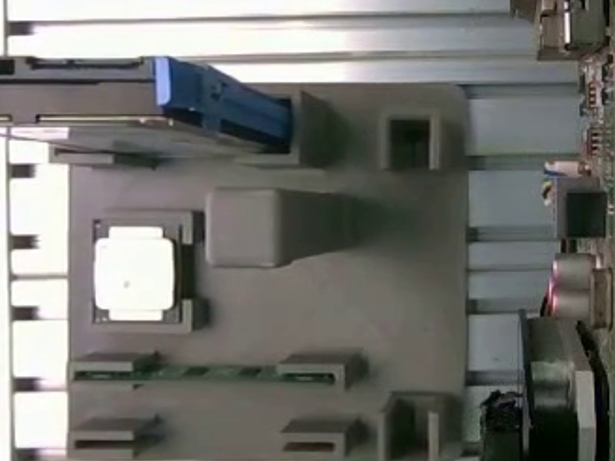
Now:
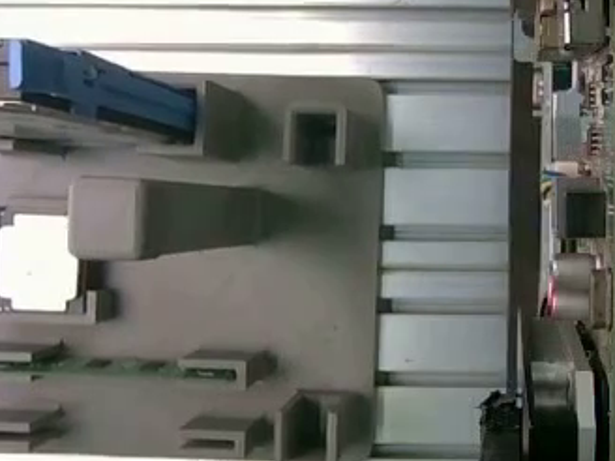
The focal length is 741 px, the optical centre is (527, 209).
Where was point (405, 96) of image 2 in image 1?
[486, 100]
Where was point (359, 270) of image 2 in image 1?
[445, 273]
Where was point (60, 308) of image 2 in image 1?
[157, 317]
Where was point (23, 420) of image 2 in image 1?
[127, 428]
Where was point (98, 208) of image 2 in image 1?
[236, 218]
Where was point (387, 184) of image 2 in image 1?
[471, 187]
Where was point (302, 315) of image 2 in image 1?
[393, 318]
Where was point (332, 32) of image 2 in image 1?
[413, 40]
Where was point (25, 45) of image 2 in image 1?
[169, 62]
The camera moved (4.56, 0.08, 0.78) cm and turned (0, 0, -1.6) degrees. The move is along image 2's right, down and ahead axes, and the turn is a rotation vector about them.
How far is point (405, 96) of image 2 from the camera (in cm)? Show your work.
Match in image 1: (486, 100)
Lens distortion: small
Without the rotation = (486, 100) rotated by (0, 0, 1.6) degrees = (489, 99)
Shift in x = 489 - 405 = 84 px
Pixels from centre = 489 - 527 = -38 px
Depth = (focal length × move right - pixels from centre × move ahead) / shift = (741 × 4.56 - (-38) × 0.78) / 84 = (3378.96 - (-29.64)) / 84 = 3408.6 / 84 = 40.6 cm
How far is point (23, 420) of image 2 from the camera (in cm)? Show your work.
Match in image 1: (127, 428)
Lens distortion: too large to triangulate
Depth ≈ 37.3 cm
